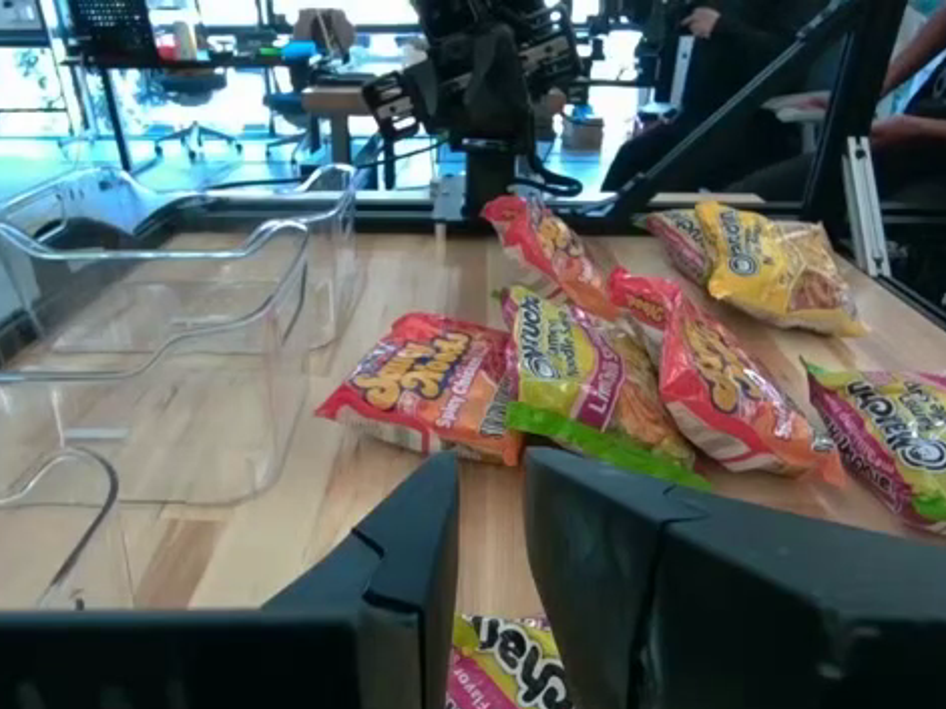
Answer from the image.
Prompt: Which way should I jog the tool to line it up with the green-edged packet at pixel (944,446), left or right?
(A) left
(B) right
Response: (B) right

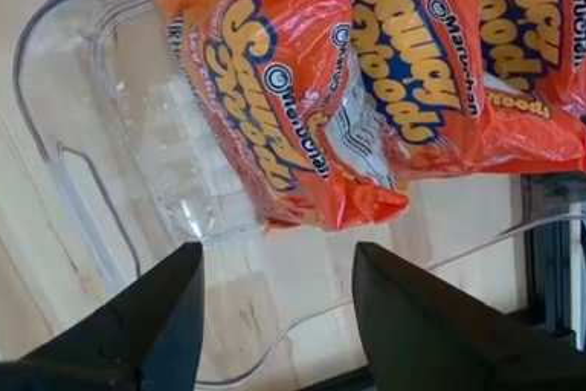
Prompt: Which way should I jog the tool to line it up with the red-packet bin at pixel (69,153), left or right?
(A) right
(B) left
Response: (B) left

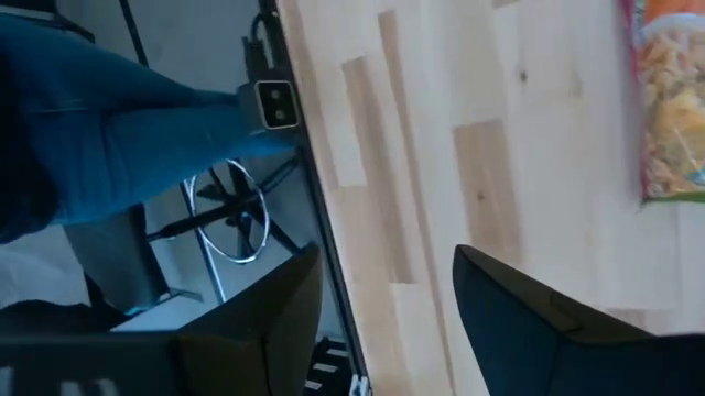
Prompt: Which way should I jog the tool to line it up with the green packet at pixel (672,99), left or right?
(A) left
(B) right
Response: (B) right

